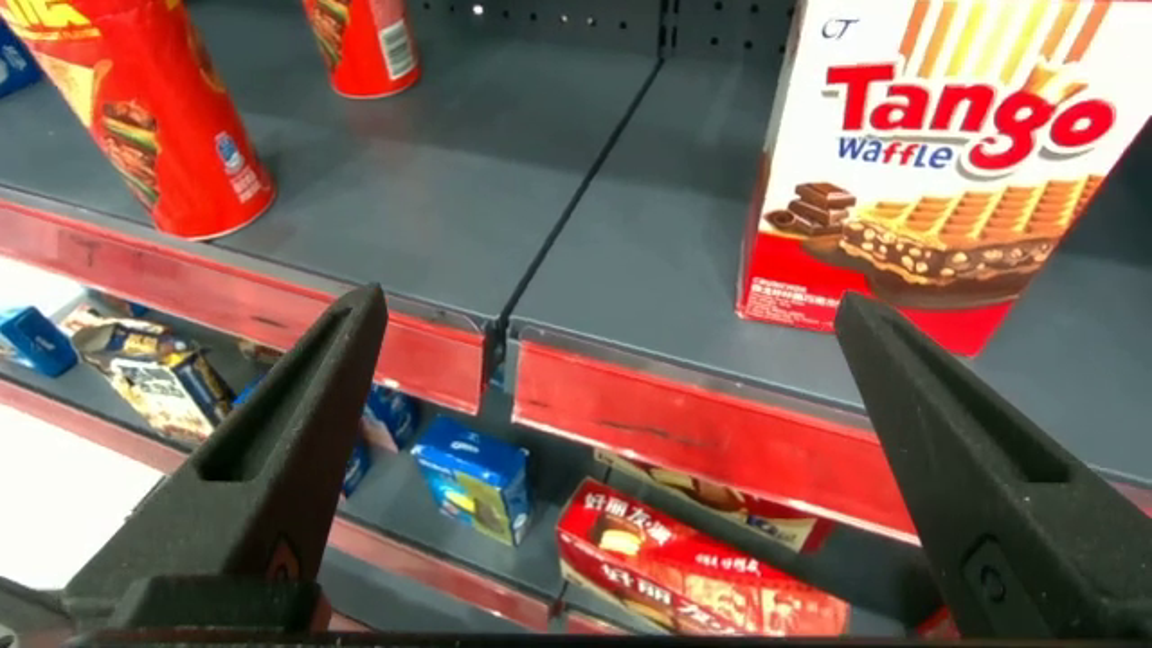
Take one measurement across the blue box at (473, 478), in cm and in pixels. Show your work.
Actual size ≈ 12.9 cm
Opposite edges: (413, 452), (529, 502)
Size in pixels = √((529 − 413)² + (502 − 452)²) = 126 px
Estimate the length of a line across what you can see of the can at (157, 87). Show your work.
Actual size ≈ 6.9 cm
Opposite edges: (92, 136), (206, 51)
Size in pixels = √((206 − 92)² + (136 − 51)²) = 142 px
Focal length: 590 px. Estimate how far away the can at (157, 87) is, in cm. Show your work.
Depth = focal length × actual size ÷ size in pixels = 590 × 6.9 ÷ 142 = 28.7 cm
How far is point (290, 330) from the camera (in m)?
0.322
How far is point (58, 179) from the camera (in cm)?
36.9
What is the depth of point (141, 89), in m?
0.276
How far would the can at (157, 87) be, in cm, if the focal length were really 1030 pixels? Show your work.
Depth = focal length × actual size ÷ size in pixels = 1030 × 6.9 ÷ 142 = 50.0 cm
